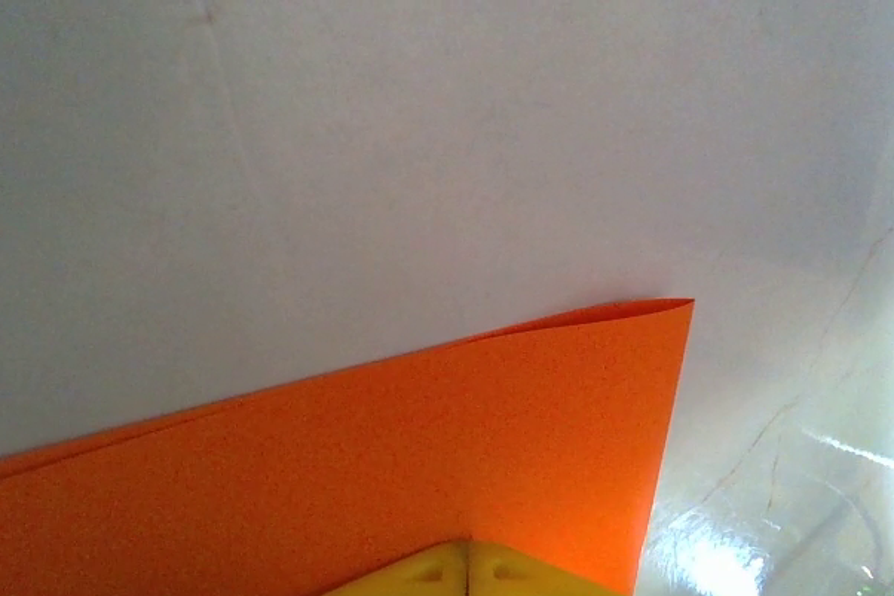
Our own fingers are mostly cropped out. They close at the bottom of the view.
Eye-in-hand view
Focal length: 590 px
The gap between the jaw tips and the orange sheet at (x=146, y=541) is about 0.049 m.
